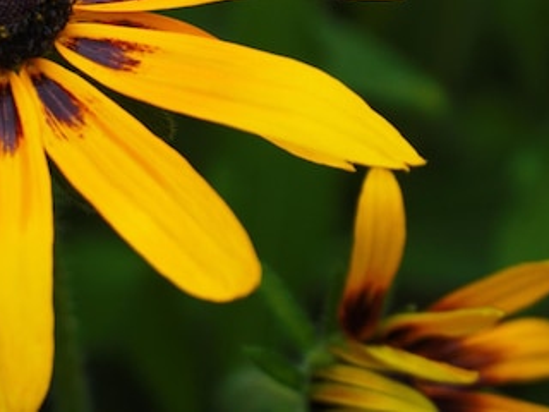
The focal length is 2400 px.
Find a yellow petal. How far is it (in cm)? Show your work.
Pixel: (239, 91)
Opposite edges: (60, 36), (421, 160)
Span in pixels = √((421 - 60)² + (160 - 36)²) = 382 px
True span ≈ 4.0 cm
Depth = focal length × true span / span in pixels = 2400 × 4.0 / 382 = 25.1 cm
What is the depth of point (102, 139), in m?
0.249
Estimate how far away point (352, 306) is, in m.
0.273
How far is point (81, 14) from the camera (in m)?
0.265
